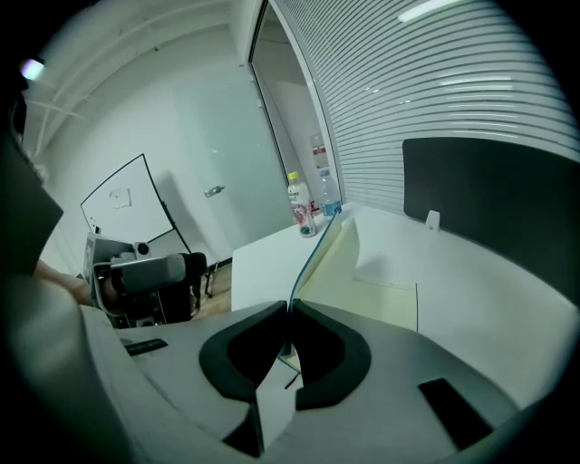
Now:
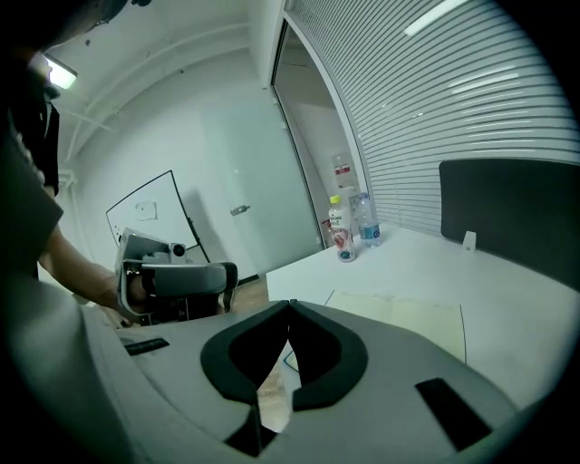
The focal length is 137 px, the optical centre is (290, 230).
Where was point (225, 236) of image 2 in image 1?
[201, 219]
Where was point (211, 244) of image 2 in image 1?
[187, 227]
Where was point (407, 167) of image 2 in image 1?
[373, 146]
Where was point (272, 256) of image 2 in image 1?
[248, 235]
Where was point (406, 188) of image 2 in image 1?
[372, 167]
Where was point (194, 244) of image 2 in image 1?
[169, 228]
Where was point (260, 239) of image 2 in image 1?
[236, 220]
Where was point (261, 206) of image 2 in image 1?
[236, 186]
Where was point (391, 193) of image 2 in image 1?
[358, 172]
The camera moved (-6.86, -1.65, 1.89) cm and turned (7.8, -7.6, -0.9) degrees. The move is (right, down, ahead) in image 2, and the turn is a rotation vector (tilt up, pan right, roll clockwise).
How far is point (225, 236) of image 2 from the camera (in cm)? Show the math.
Same point in image 1: (201, 219)
Lens distortion: too large to triangulate
Depth by eye ≈ 165.7 cm
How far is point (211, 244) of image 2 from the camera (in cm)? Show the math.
Same point in image 1: (187, 227)
Lens distortion: too large to triangulate
Depth by eye ≈ 163.8 cm
